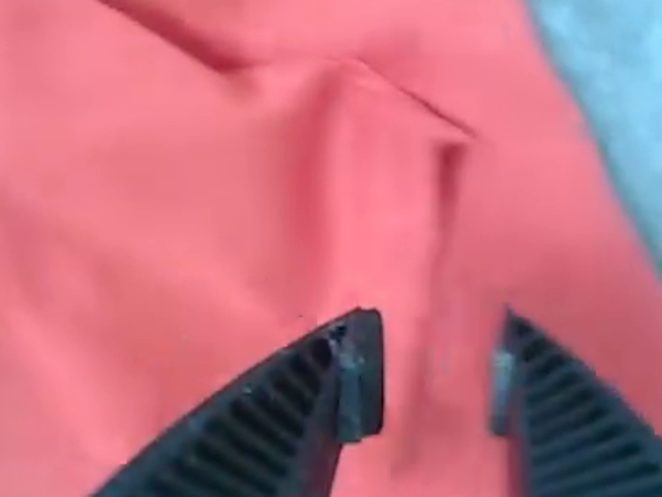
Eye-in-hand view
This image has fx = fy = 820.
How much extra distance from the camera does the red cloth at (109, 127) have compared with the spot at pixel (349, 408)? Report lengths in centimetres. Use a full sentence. The depth gap between the spot at pixel (349, 408) and the farther red cloth at (109, 127) is 6.2 cm.
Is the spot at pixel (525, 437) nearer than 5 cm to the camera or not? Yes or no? No.
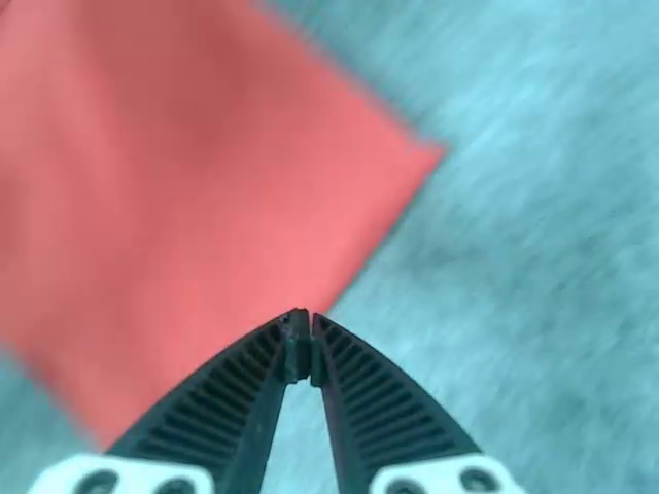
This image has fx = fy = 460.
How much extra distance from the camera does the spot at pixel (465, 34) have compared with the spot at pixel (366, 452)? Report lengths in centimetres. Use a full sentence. The depth gap between the spot at pixel (366, 452) and the farther spot at pixel (465, 34) is 8.8 cm.
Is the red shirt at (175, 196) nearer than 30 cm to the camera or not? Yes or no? Yes.
